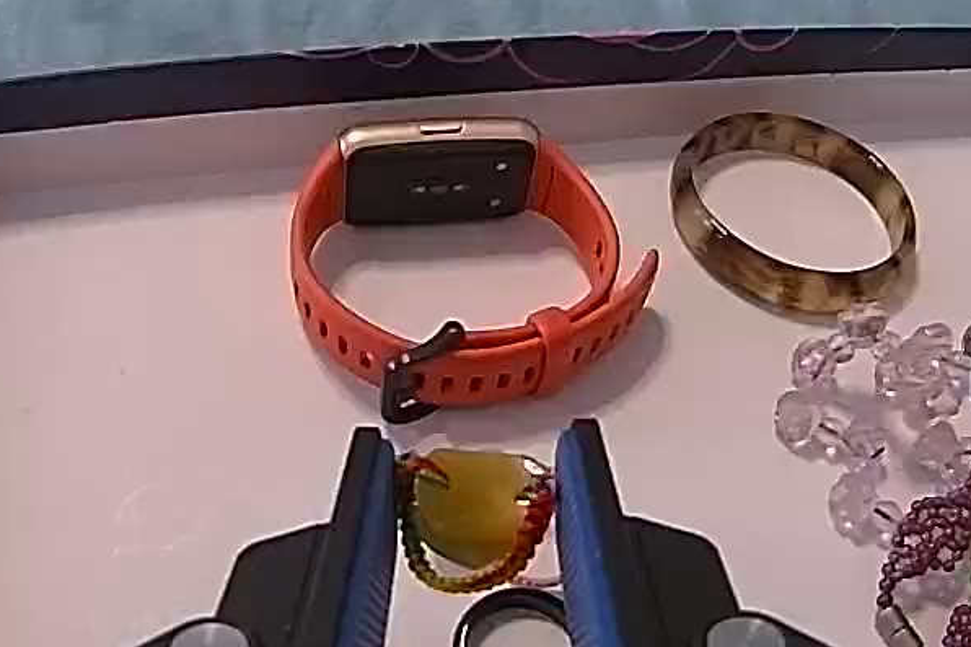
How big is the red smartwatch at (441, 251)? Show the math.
Real span ≈ 6.6 cm
Edge pixels: (339, 140), (562, 382)
Apparent span = √((562 - 339)² + (382 - 140)²) = 329 px
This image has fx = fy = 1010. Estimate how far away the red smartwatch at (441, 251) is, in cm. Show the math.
Distance = focal length · real span / apparent span = 1010 · 6.6 / 329 = 20.3 cm
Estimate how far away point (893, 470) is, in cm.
18.1
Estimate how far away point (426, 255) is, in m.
0.215
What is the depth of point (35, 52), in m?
0.366
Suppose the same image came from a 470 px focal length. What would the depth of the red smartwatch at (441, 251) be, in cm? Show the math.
Distance = focal length · real span / apparent span = 470 · 6.6 / 329 = 9.4 cm
